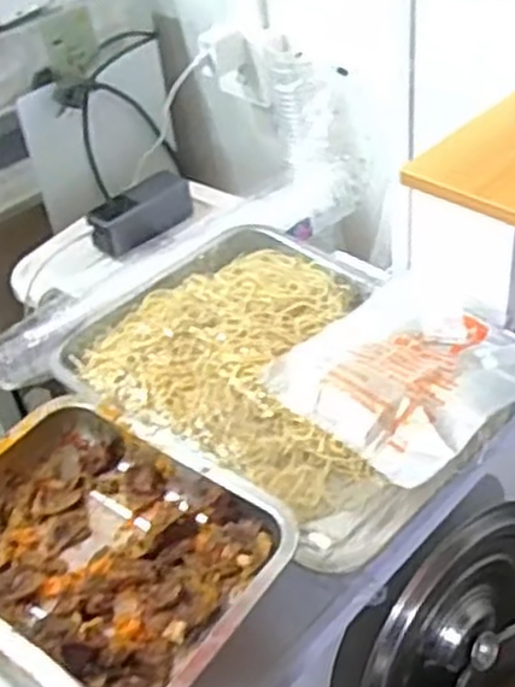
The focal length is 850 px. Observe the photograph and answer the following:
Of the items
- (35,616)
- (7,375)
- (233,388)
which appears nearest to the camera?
(35,616)

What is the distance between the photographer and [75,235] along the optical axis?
1046mm

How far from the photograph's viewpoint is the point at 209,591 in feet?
1.935

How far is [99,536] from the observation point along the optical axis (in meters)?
0.649

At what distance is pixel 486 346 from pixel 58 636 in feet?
1.397

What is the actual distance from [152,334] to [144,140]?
1.479ft

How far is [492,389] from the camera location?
69.2 cm

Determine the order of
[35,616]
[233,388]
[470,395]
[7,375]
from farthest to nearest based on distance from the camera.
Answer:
1. [7,375]
2. [233,388]
3. [470,395]
4. [35,616]

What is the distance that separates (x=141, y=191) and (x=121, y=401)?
0.382m

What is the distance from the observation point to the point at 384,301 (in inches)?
32.31

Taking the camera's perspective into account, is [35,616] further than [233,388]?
No

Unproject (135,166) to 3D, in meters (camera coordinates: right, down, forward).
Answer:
(-0.166, -0.244, 1.177)

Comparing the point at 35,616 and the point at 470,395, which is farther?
the point at 470,395

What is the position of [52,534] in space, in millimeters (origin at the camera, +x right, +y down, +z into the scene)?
(-153, 143, 653)

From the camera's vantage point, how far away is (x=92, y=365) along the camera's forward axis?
0.799 meters

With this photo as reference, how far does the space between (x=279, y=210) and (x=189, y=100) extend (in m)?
0.328

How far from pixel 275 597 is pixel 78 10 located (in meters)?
0.832

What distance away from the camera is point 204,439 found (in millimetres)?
736

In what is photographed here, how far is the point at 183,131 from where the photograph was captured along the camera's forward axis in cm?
122.9

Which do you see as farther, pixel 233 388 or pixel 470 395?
pixel 233 388

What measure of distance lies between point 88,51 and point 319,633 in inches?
31.11

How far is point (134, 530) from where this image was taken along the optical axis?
2.126 ft

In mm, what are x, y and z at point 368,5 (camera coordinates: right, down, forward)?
(123, -373, 924)
